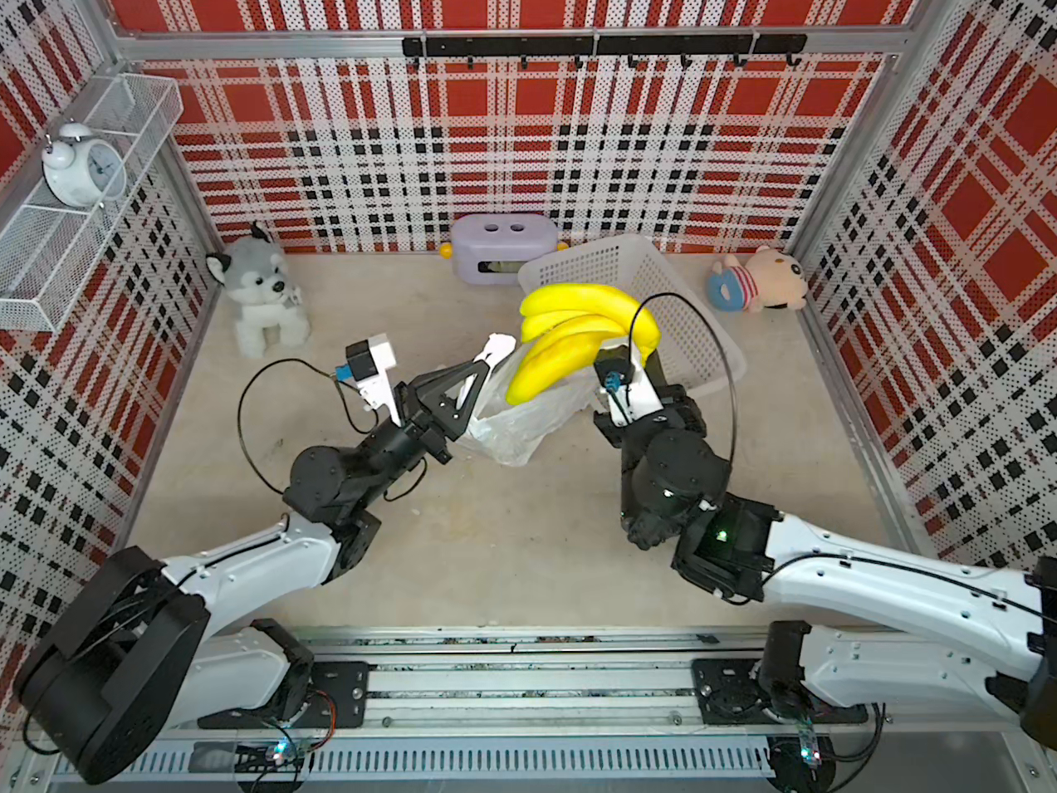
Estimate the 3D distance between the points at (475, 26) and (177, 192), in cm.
60.9
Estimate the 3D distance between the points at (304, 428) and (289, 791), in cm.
47.0
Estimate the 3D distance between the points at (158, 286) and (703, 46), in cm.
97.3
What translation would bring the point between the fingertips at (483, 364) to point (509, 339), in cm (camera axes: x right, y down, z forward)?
2.7, -2.7, -0.9
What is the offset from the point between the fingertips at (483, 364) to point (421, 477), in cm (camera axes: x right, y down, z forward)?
-7.0, 13.0, 3.0
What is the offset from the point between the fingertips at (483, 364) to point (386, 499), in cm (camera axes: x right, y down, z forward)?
-11.1, 15.8, 4.1
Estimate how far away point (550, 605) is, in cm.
82.8
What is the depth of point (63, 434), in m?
0.817
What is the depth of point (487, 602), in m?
0.832
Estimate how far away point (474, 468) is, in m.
0.951
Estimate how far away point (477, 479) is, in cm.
93.7
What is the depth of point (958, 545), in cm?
86.7
